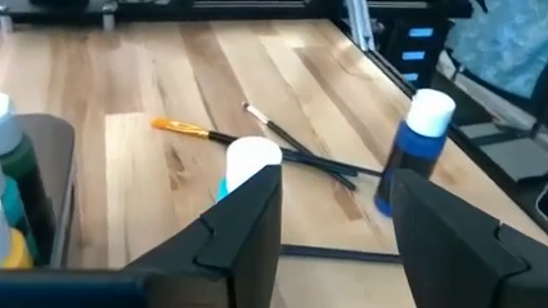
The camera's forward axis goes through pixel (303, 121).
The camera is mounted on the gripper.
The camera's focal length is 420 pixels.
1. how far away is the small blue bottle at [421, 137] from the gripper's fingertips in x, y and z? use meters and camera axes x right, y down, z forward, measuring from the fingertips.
[0.068, -0.008, 0.163]
